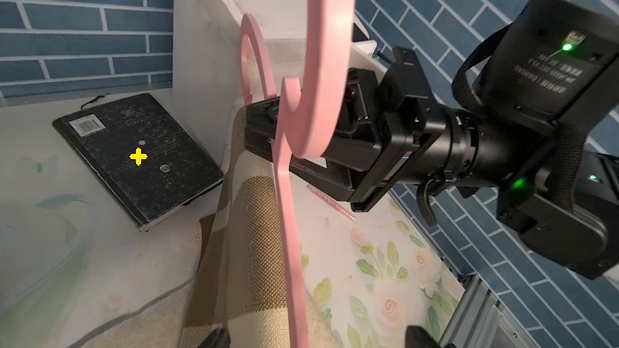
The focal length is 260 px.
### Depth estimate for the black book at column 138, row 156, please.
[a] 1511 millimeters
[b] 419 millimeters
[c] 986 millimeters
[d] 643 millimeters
[b] 419 millimeters

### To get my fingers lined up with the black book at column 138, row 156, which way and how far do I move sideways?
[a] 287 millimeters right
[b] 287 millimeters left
[b] 287 millimeters left

